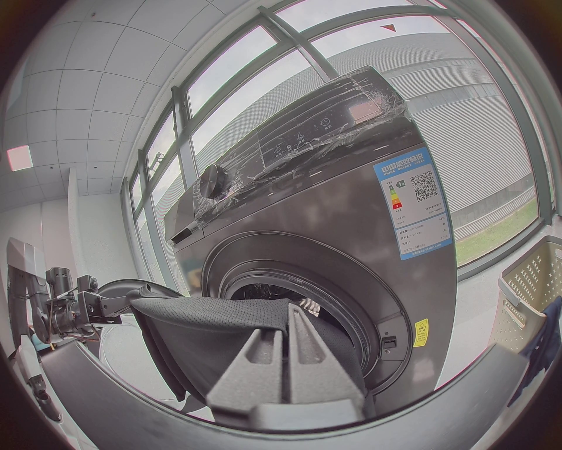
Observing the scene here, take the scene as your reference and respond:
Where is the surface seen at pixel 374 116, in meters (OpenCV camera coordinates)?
(0.097, -0.112, 0.122)

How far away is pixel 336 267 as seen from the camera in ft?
0.612

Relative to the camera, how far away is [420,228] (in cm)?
12.9

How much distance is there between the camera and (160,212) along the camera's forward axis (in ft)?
6.547

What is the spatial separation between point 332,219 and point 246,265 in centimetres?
17.3

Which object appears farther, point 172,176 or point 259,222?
point 172,176

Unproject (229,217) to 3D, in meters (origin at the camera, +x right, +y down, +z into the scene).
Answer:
(-0.088, -0.012, 0.246)

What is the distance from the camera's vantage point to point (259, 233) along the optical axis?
229 mm

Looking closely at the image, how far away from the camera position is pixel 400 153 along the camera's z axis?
0.126m

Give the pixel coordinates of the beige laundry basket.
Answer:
[530, 293]

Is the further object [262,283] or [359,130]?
[262,283]

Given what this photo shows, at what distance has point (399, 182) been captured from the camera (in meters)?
0.132

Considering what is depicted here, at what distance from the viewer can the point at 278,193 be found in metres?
0.197

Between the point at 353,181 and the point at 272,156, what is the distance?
105 mm

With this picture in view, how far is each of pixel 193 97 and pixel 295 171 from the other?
7.312 ft

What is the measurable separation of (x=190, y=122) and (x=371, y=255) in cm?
204.6

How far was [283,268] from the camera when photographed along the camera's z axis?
0.751 ft

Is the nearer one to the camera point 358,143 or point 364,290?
point 358,143
